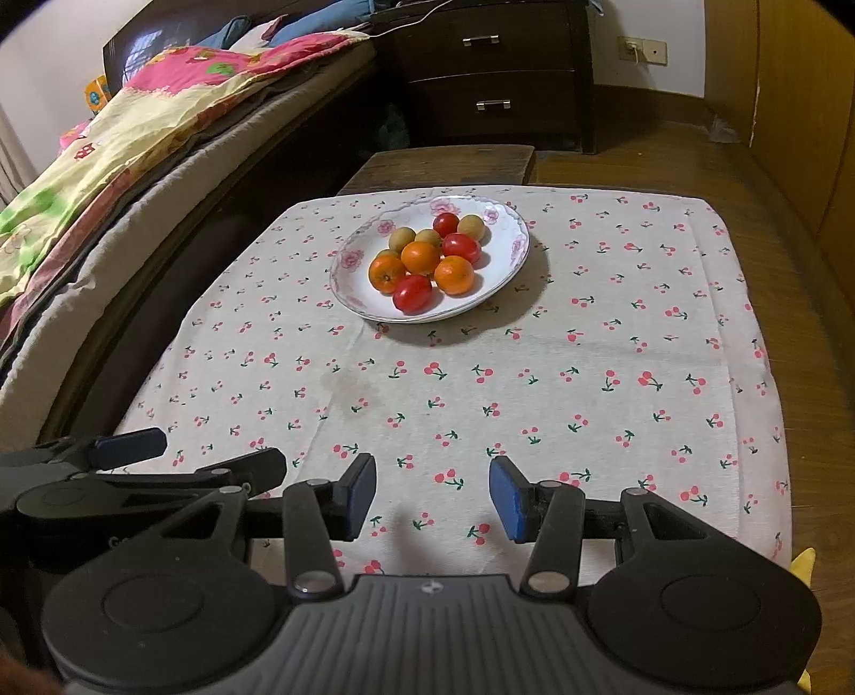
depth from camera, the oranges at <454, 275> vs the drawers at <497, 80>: closer
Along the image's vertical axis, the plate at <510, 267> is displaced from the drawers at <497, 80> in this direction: down.
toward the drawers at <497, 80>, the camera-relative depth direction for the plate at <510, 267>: farther
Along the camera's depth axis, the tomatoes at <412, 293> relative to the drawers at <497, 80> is closer.
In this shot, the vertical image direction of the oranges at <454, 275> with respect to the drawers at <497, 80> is down.
